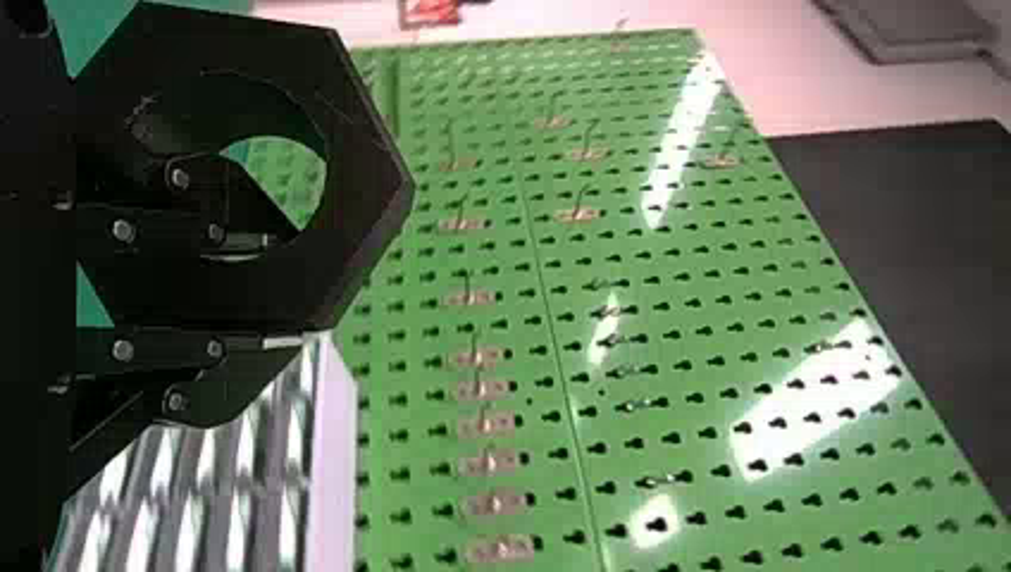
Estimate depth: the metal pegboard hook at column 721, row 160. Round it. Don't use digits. ninety-seven centimetres
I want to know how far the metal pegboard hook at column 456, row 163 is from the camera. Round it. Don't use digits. ninety-five centimetres
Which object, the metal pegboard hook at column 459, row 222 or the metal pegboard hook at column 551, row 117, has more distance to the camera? the metal pegboard hook at column 551, row 117
